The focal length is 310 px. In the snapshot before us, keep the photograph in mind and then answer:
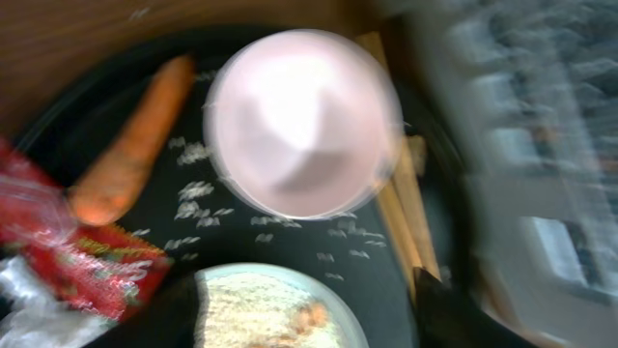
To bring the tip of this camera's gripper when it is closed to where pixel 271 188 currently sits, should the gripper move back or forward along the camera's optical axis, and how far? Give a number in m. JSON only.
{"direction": "forward", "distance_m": 0.131}

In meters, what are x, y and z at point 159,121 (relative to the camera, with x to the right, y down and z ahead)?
(-0.100, -0.035, 0.209)

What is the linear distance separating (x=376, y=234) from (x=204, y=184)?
0.144m

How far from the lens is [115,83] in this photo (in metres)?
0.211

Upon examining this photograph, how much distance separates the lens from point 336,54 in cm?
21.1

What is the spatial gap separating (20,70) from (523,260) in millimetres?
400

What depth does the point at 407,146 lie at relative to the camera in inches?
10.52

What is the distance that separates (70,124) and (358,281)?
0.239 meters

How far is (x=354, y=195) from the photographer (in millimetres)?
214

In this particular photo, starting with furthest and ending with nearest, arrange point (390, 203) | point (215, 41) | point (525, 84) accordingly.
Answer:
point (390, 203)
point (215, 41)
point (525, 84)

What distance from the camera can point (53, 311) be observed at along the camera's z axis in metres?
0.192

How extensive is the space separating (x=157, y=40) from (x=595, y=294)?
13.79 inches

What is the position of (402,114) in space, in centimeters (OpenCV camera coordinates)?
(7.8, -5.1, 26.6)

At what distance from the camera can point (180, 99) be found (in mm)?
218

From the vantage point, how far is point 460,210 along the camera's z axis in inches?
10.82

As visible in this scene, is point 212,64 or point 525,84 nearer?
point 525,84

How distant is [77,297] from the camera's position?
0.639ft

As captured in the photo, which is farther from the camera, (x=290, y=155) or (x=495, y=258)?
(x=495, y=258)

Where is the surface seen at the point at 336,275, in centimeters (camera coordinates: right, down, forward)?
(2.2, 8.2, 25.3)

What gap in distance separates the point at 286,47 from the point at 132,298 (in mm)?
195

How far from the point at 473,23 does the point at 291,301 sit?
23.7 cm

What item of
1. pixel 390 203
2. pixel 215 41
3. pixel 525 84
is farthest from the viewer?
pixel 390 203

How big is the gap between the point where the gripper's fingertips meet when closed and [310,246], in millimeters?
156

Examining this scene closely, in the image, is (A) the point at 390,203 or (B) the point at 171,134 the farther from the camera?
(A) the point at 390,203

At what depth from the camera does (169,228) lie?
0.225m

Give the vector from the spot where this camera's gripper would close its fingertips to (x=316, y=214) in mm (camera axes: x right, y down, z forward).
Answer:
(5, -8, 112)

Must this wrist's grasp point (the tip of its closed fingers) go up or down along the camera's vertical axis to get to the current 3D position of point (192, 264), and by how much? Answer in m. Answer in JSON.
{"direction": "down", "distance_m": 0.032}
